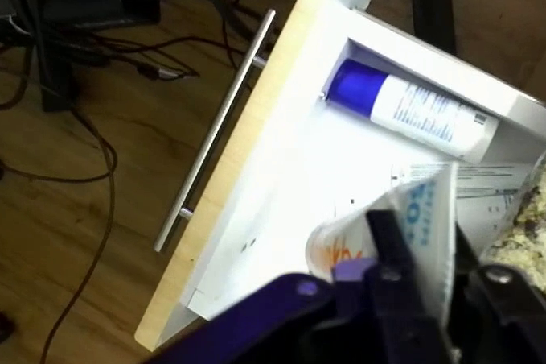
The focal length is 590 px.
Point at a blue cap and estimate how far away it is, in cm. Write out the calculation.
Pixel: (359, 80)
Opposite edges: (333, 77), (376, 95)
Size in pixels = sqrt((376 - 333)^2 + (95 - 77)^2) = 47 px
Physical size: about 3.4 cm
Depth = focal length * physical size / size in pixels = 590 * 3.4 / 47 = 42.7 cm
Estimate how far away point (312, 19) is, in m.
0.38
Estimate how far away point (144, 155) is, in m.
1.31
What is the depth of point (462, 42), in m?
1.13
